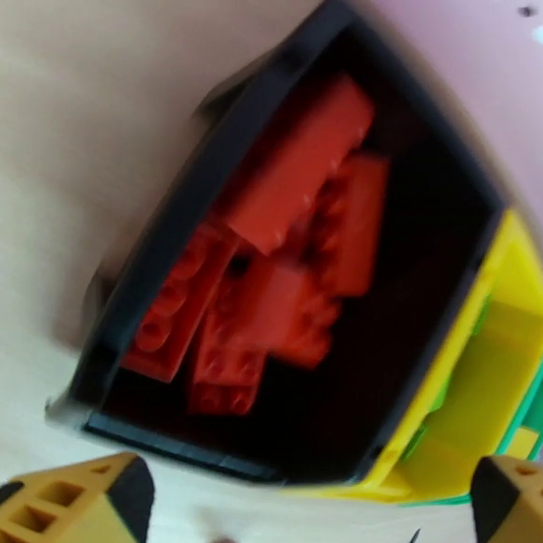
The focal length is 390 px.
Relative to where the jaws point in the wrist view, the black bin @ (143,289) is 44 mm up.
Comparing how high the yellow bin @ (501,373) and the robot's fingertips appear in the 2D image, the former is higher.
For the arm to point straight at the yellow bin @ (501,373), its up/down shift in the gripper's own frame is 74 mm down.
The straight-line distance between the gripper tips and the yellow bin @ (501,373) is 194 mm.
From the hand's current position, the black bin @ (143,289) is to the left.
